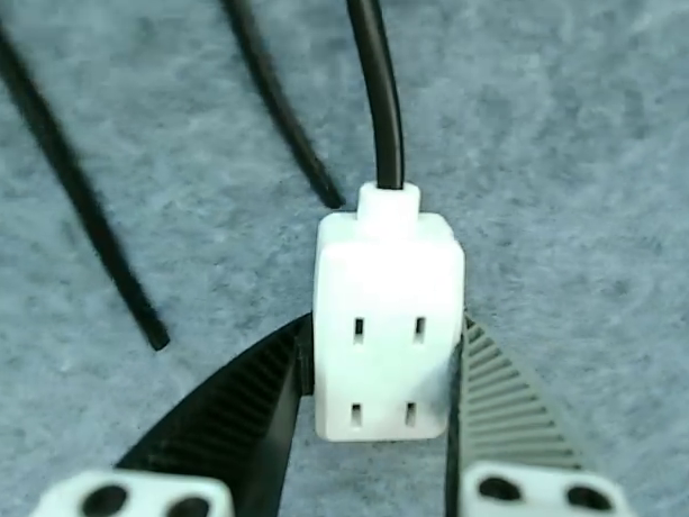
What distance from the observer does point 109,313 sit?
0.127 meters

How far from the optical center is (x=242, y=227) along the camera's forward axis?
0.379ft

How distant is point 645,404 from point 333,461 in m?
0.089

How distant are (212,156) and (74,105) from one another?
2.8 cm

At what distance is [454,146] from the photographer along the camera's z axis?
105mm

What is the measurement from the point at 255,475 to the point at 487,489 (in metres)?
0.037

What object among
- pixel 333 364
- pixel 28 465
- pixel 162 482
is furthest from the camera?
pixel 28 465

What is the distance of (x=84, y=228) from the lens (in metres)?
0.113

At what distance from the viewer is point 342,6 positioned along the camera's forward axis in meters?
0.093

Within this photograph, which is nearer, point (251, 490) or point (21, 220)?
point (251, 490)

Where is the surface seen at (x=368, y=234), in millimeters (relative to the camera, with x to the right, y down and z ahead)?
(5, -5, 101)

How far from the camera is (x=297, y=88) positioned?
0.328ft

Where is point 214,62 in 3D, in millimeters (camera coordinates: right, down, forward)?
(-25, -38, 98)

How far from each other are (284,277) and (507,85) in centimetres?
6.4

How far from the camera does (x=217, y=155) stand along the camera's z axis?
0.107 m

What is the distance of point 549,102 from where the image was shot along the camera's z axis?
0.101 metres

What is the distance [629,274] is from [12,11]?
0.458ft

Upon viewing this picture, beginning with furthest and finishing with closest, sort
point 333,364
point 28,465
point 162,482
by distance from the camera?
point 28,465, point 333,364, point 162,482

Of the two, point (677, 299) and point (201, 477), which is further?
point (677, 299)

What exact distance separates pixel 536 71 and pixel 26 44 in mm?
97

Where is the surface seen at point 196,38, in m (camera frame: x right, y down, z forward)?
(-0.028, -0.041, 0.096)

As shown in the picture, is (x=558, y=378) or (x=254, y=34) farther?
(x=558, y=378)

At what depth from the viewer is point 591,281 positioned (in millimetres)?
120
